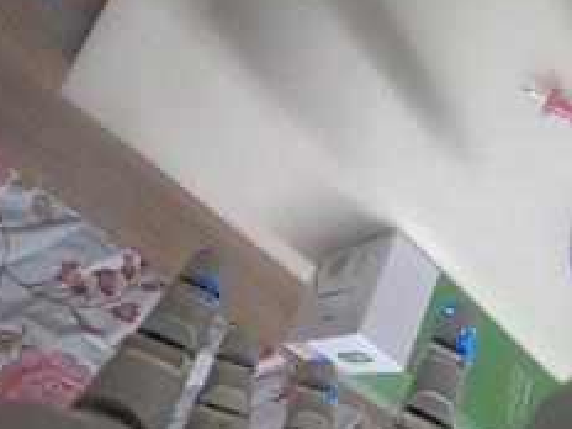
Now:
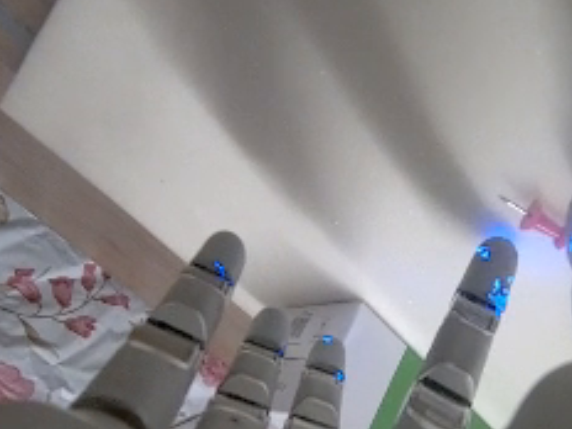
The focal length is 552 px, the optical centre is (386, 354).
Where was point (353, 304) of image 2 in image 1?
[389, 236]
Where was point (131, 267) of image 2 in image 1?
[168, 247]
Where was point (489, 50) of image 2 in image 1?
out of view
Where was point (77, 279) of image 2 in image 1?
[118, 269]
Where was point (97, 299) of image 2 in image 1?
[138, 286]
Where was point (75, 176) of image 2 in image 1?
[118, 160]
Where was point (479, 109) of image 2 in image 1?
[500, 9]
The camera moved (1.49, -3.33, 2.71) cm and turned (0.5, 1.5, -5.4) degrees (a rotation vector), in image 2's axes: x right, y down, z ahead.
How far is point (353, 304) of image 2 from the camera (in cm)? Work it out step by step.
Match in image 1: (389, 236)
Lens distortion: small, but non-square pixels can throw off triangulation
Depth by eye ~ 26.6 cm
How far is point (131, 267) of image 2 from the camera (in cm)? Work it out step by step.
Match in image 1: (168, 247)
Lens distortion: small, but non-square pixels can throw off triangulation
Depth by eye ~ 46.4 cm
